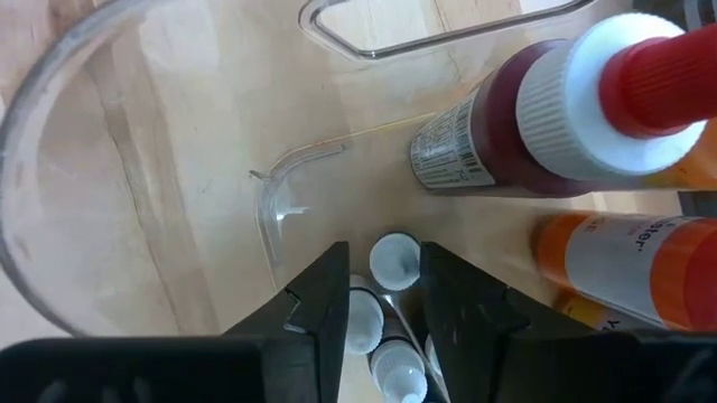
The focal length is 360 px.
Prompt: Camera distance of the small bottle at column 633, row 261?
Response: It's about 11.1 cm away.

Prompt: Which side would I find the small bottle at column 633, row 261 on relative to my fingers, left or right?
Response: Right, no doubt.

